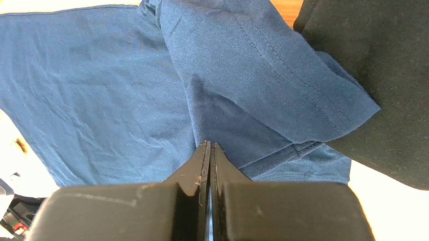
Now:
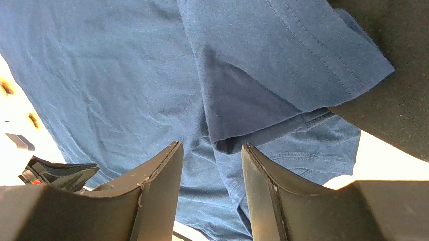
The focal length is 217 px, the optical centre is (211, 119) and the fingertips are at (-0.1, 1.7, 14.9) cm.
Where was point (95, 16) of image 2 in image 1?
[80, 44]
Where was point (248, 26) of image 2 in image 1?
[235, 63]
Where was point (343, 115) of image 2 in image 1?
[334, 147]
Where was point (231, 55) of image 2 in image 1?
[219, 86]
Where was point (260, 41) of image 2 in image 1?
[247, 76]
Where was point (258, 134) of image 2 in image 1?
[250, 167]
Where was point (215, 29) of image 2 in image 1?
[201, 61]
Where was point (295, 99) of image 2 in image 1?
[285, 131]
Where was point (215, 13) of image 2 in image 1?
[201, 48]
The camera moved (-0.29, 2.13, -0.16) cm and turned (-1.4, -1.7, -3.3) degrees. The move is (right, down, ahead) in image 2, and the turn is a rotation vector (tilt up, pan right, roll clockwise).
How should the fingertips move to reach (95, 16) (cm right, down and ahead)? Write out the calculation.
Match in image 1: (80, 44)
Lens distortion: small
With the camera's turn undone = (80, 44) rotated by (1.4, 1.7, 3.3) degrees = (92, 32)
Shift in y = 32 − 16 = 16 px
Pixels from centre = 32 − 119 = -87 px
Depth = (focal length × move down − pixels from centre × move ahead) ÷ shift = (217 × 2.13 − (-87) × (-0.16)) ÷ 16 = (462.21 − 13.92) ÷ 16 = 448.29 ÷ 16 = 28.0 cm
Right of the camera ≈ -15.3 cm
Down from the camera ≈ -13.6 cm
Offset = (right, down, depth) − fingertips = (-15.3, -13.6, 28.0) − (-0.1, 1.7, 14.9) = (-15.2, -15.3, 13.1) cm
Would closing now pinch that exact spot? no
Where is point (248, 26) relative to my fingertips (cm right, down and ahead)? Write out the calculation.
Match in image 1: (235, 63)
Lens distortion: small
With the camera's turn undone = (235, 63) rotated by (1.4, 1.7, 3.3) degrees = (245, 59)
Shift in y = 59 − 26 = 33 px
Pixels from centre = 59 − 119 = -60 px
Depth = (focal length × move down − pixels from centre × move ahead) ÷ shift = (217 × 2.13 − (-60) × (-0.16)) ÷ 33 = (462.21 − 9.6) ÷ 33 = 452.61 ÷ 33 = 13.7 cm
Right of the camera = (x − centre x) × depth ÷ focal length = (248 − 211) × 13.7 ÷ 217 = 2.3 cm
Down from the camera = (y − centre y) × depth ÷ focal length = (26 − 119) × 13.7 ÷ 217 = -5.9 cm
Offset = (right, down, depth) − fingertips = (2.3, -5.9, 13.7) − (-0.1, 1.7, 14.9) = (2.4, -7.6, -1.2) cm
Would closing now pinch that exact spot? no
